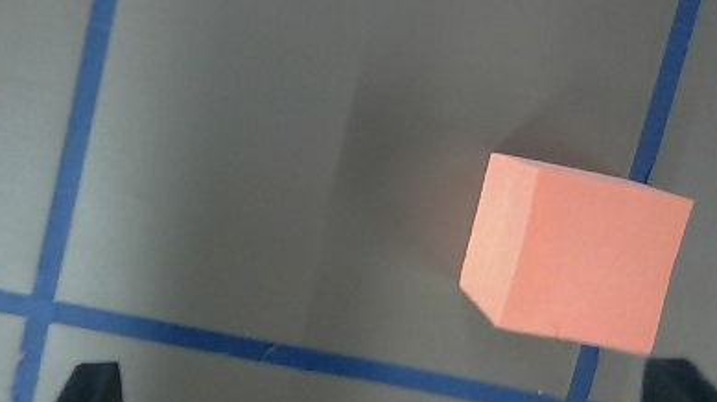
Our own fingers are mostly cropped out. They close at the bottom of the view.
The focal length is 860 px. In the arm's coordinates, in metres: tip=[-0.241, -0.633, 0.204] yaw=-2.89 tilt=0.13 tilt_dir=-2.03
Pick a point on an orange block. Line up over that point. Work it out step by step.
Orange block: pixel (574, 249)
Going straight down, the gripper lands at: (313, 210)
Offset right in the image ≈ 0.095 m
Offset up in the image ≈ -0.009 m
Image right, in the arm's axes = (cos(yaw), sin(yaw)) = (cos(-2.89), sin(-2.89)) = (-0.969, -0.249)
Image up, in the arm's axes = (-sin(yaw), cos(yaw)) = (0.249, -0.969)
Move = offset right × image right + offset up × image up = 0.095 × (-0.969, -0.249) + (-0.009) × (0.249, -0.969) = (-0.094, -0.015) m
New position = tip + move = (-0.241, -0.633) + (-0.094, -0.015) = (-0.335, -0.648) m
Length of the move = √((-0.094)² + (-0.015)²) = 0.095 m
Lined up before the move (within 0.02 m)? 0.095 ≥ 0.02, so no
